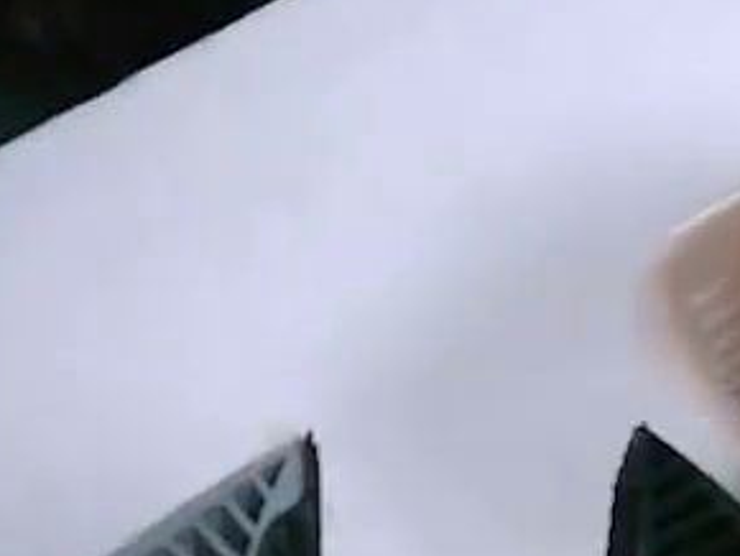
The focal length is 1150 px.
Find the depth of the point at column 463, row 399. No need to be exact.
15 inches
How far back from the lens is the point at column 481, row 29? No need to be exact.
17 inches
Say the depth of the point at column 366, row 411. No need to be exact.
15 inches
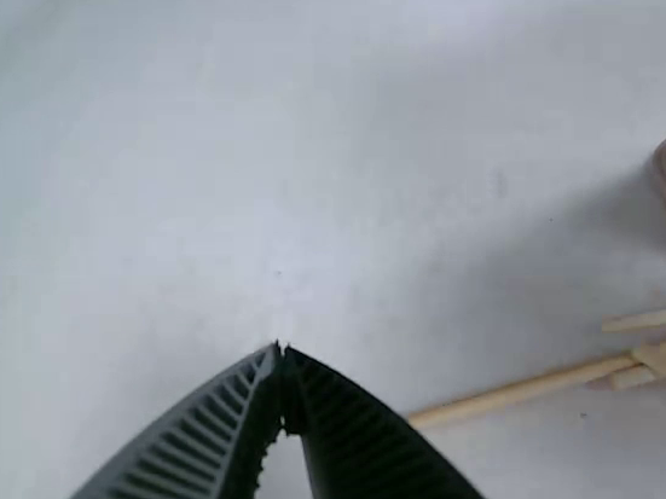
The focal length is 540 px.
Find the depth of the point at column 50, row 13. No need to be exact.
17 inches
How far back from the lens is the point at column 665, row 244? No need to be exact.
8 inches
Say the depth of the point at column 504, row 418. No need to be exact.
7 inches
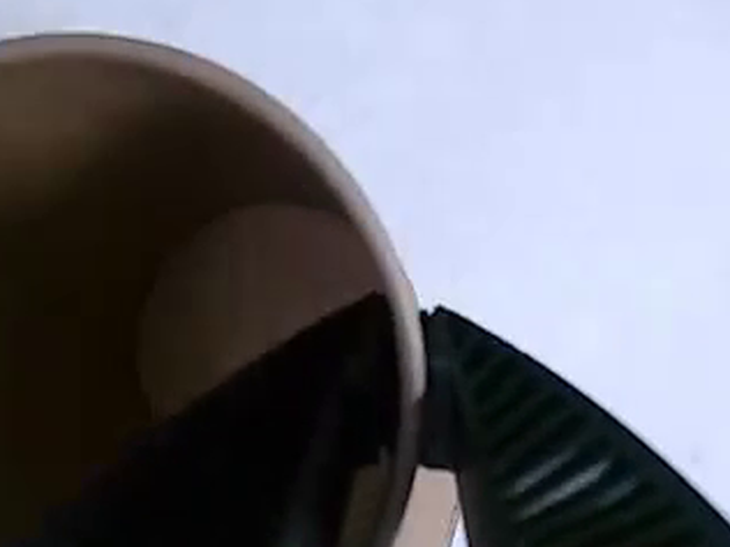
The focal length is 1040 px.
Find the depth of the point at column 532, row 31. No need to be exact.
15 inches
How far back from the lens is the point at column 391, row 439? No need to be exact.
5 inches
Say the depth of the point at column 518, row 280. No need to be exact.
14 inches
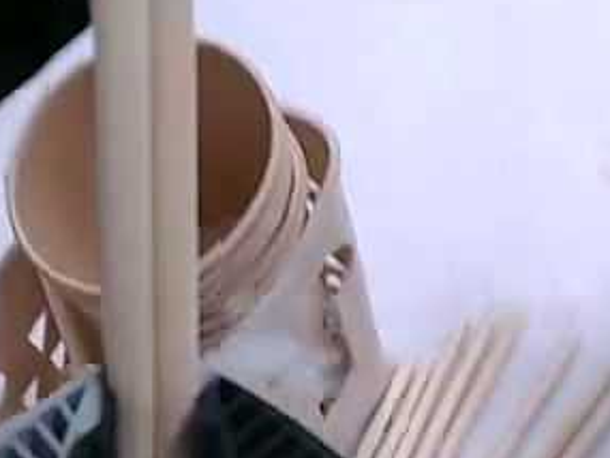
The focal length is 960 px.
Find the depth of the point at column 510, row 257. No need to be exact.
16 inches
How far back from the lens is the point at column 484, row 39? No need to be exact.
19 inches
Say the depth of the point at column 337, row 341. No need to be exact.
13 inches
